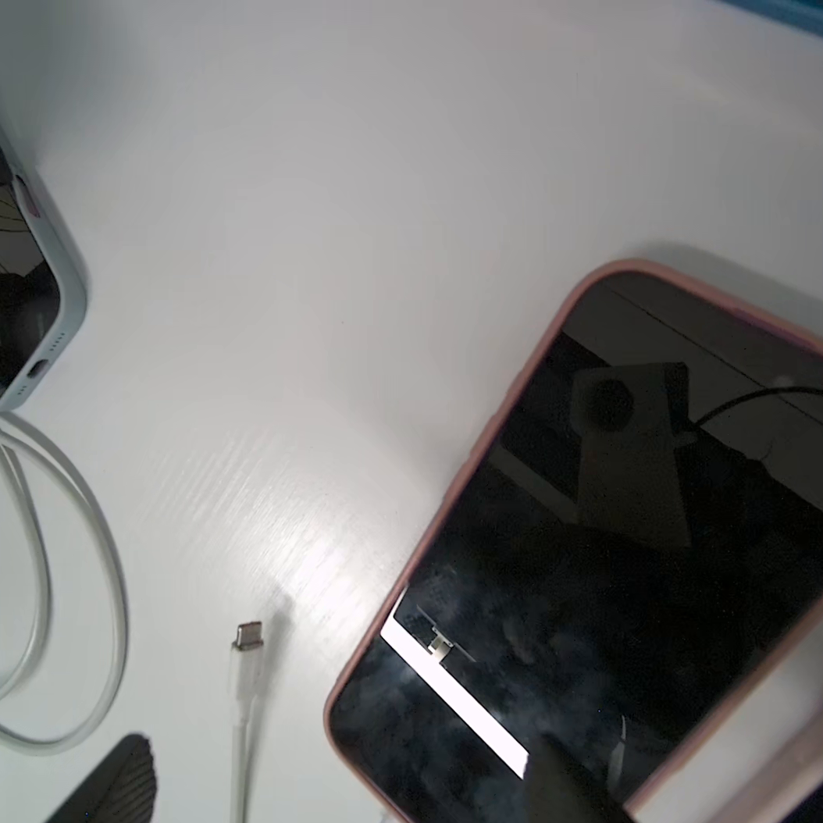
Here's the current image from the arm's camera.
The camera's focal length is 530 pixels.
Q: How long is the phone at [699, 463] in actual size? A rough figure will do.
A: 0.15m
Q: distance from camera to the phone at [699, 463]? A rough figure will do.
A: 0.11m
